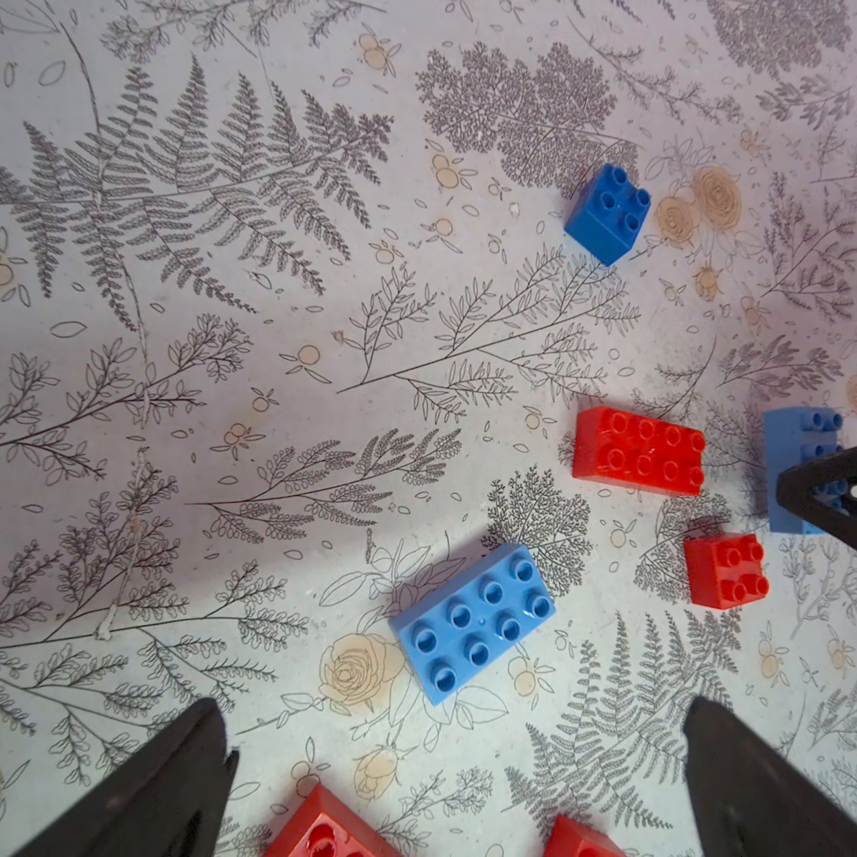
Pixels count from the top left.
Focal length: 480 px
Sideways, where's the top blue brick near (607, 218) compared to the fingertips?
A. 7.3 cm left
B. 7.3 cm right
B
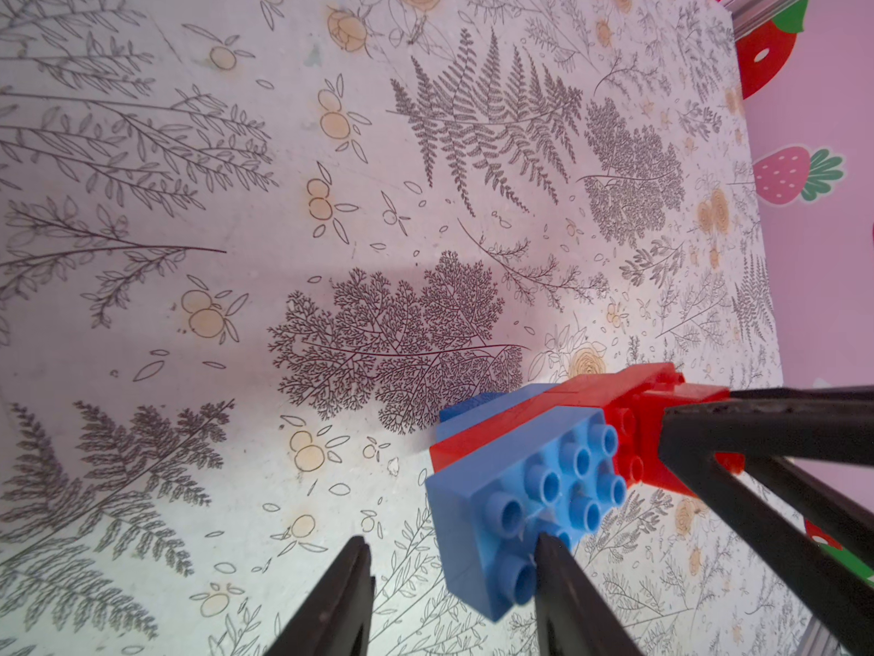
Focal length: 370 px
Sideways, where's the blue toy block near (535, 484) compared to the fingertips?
1.8 cm right
